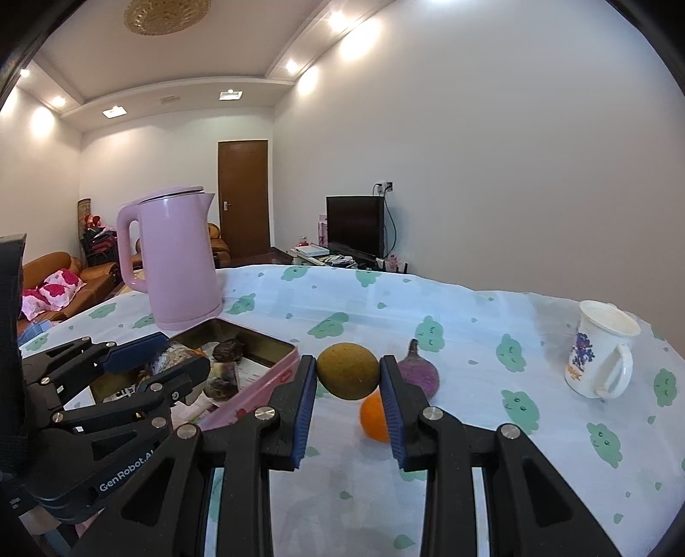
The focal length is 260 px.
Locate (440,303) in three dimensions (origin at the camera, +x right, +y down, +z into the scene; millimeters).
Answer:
(140, 12, 374)

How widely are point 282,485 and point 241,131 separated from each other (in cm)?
476.6

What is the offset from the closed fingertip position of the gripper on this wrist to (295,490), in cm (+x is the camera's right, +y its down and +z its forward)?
(-3.8, 10.4, 2.0)

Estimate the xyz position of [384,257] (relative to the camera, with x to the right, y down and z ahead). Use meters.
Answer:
(0.277, -0.274, 1.865)

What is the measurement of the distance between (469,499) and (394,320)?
34.1 cm

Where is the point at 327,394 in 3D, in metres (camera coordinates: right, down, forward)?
(-0.019, 0.101, 0.253)

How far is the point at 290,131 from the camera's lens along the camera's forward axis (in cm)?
312.2

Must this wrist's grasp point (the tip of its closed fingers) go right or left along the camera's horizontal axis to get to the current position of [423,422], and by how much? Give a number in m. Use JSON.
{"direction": "right", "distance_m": 0.023}

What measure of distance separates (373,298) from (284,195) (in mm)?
3635

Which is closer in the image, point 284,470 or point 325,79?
point 284,470

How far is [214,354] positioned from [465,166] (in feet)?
4.806

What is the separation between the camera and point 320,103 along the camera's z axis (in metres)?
2.327

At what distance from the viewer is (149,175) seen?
2.965 meters

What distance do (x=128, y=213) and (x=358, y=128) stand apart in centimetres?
208.7

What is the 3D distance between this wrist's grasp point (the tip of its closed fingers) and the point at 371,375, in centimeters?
2.1

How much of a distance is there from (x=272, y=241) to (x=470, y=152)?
12.293 feet

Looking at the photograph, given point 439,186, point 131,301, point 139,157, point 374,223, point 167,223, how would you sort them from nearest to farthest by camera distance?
point 167,223 < point 131,301 < point 439,186 < point 374,223 < point 139,157

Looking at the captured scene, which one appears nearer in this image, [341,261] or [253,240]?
[341,261]

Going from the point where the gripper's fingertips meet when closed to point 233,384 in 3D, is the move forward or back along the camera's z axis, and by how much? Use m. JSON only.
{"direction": "forward", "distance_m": 0.097}

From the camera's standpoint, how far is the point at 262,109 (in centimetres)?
355.8

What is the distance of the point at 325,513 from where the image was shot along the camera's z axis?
13.2cm

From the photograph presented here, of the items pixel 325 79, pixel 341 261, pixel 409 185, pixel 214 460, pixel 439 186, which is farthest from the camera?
pixel 325 79

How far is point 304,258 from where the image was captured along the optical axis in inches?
91.56

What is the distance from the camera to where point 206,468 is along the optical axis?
61 mm

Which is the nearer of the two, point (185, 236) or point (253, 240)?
point (185, 236)

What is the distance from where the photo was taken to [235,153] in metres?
3.616

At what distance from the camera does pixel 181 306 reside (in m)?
0.366
